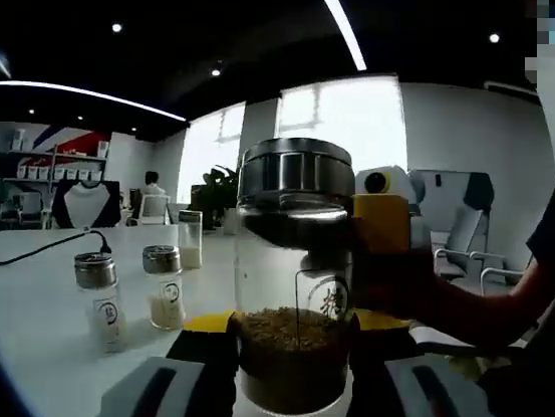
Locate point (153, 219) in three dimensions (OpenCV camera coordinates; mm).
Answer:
(-1559, 117, 2312)

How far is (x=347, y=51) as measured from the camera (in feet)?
6.526

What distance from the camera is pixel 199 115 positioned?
12.351 feet

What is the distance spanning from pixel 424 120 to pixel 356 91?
918 millimetres

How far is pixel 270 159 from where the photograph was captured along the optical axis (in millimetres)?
80

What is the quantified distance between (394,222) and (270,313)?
2.37 inches

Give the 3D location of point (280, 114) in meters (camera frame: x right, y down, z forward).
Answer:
(0.024, -1.357, 2.831)

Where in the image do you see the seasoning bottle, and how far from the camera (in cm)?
(294, 280), 7.3 cm

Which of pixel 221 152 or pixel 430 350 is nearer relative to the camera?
pixel 430 350

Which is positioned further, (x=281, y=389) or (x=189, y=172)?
(x=189, y=172)

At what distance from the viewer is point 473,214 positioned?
122.0 cm

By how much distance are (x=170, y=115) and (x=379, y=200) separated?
13.978ft

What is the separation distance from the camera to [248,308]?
0.079 m

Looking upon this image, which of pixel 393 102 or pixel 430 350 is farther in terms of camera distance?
pixel 393 102

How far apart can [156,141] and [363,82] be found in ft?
16.050

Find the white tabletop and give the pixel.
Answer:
(37, 320)

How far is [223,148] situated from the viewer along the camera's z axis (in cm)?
339.9

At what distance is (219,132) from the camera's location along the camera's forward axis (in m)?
3.494

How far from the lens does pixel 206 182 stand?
3.365ft
